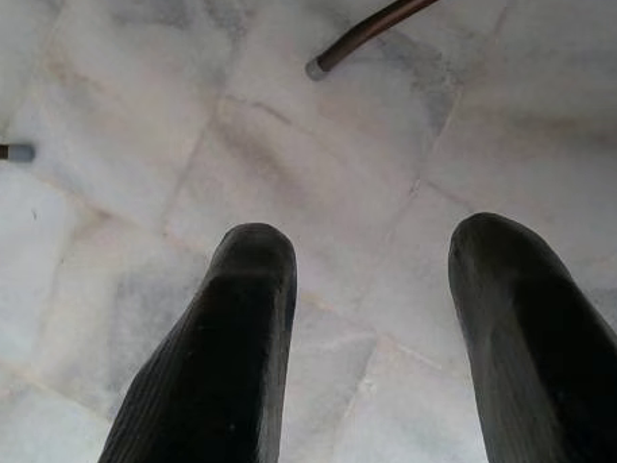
<question>Estimate how far from the lens the pale floor tiles near (105, 103) is. In centimeters, please. Leave out the unit.</question>
<answer>76</answer>
<question>From this vantage point, how far off is point (43, 37)? In centimeters, please. Leave out the unit.</question>
<answer>80</answer>
<question>Need depth of point (200, 239) from the camera. In centimeters, please. Leave out the unit.</question>
<answer>71</answer>
<question>Where along the depth axis is point (277, 15), counting from the camera? In centimeters, please. Leave out the unit.</question>
<answer>71</answer>
<question>Tell me if point (134, 281) is beyond 100 cm from the camera. Return a boolean.</question>
<answer>False</answer>
